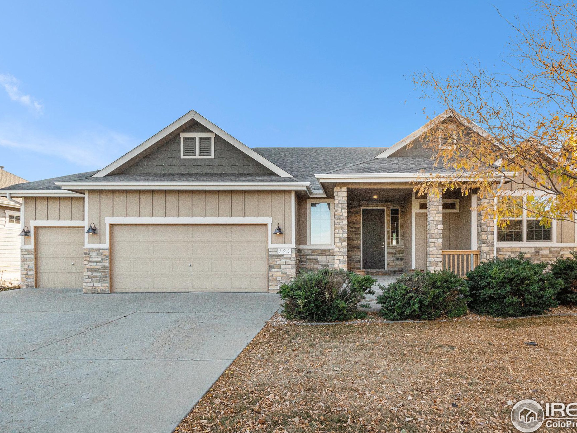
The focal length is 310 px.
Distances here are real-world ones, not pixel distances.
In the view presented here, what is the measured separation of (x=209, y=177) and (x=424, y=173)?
5.56 metres

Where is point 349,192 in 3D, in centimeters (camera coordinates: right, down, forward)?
(197, -77, 985)

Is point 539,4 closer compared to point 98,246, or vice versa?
point 539,4

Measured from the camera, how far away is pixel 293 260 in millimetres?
8522

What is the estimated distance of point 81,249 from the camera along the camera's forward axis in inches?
383

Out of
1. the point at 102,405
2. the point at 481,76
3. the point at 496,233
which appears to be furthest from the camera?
the point at 496,233

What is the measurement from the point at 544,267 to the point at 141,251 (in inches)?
380

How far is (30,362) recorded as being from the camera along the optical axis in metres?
4.00

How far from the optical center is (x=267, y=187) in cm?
835

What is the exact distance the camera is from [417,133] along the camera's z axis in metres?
8.70

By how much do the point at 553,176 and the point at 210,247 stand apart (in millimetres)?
7597

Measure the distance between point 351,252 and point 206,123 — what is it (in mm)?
6393

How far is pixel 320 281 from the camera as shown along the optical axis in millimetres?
5714

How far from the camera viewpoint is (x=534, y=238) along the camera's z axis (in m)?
8.97

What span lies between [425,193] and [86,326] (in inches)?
303

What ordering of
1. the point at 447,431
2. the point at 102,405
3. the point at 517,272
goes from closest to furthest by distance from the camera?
the point at 447,431 < the point at 102,405 < the point at 517,272

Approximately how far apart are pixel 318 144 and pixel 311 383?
12308 mm

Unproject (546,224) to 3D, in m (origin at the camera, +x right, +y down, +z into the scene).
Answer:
(3.64, 0.11, 4.22)

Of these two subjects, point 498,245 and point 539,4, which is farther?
point 498,245

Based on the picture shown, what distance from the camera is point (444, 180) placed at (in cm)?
605

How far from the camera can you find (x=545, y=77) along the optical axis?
4024 millimetres

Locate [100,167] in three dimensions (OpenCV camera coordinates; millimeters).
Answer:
(-6461, -1681, 11046)

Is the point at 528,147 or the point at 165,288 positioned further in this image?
the point at 165,288
